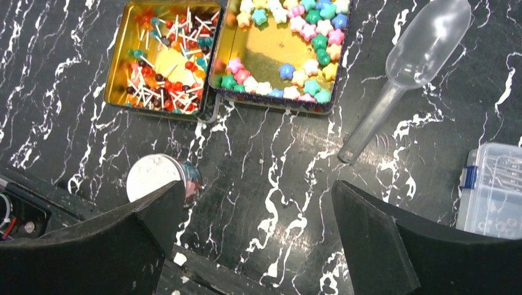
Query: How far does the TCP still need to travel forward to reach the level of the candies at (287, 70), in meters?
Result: around 0.248 m
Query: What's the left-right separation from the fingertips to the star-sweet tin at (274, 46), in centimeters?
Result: 2.5 cm right
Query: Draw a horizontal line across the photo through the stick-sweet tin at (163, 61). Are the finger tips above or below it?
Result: below
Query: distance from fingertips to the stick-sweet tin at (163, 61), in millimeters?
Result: around 379 mm
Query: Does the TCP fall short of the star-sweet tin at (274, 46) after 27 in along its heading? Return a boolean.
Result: false
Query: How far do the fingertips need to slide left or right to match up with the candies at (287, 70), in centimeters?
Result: 4.2 cm right
